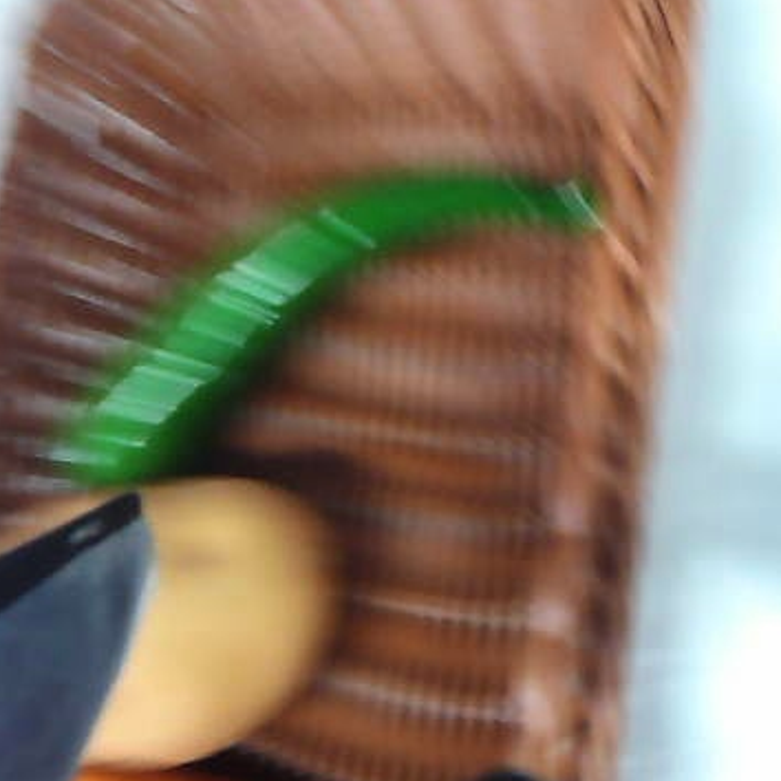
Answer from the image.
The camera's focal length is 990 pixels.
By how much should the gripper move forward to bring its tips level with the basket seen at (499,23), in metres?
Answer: Still 0.158 meters.
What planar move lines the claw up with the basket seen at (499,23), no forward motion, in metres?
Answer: Just 0.002 meters right and 0.053 meters up.
